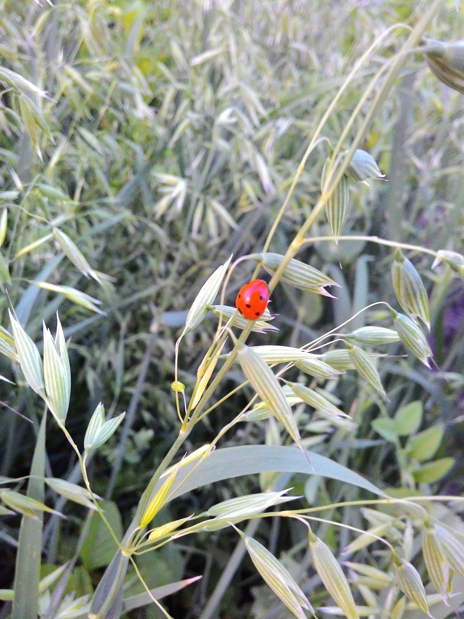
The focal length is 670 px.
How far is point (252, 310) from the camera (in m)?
0.111
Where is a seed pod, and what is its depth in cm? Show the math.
Pixel: (268, 389)
Endpoints: (237, 342), (301, 448)
Apparent span = sqrt((301 - 237)^2 + (448 - 342)^2) = 124 px
Actual span: about 2.2 cm
Depth = focal length * actual span / apparent span = 670 * 2.2 / 124 = 11.9 cm
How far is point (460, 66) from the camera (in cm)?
11.5
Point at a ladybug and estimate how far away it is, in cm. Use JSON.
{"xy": [252, 299], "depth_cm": 11.1}
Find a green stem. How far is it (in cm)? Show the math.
Pixel: (373, 241)
Endpoints: (305, 238), (437, 253)
Apparent span = sqrt((437 - 305)^2 + (253 - 238)^2) = 133 px
Actual span: about 2.2 cm
Depth = focal length * actual span / apparent span = 670 * 2.2 / 133 = 11.1 cm
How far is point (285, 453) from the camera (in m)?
0.155
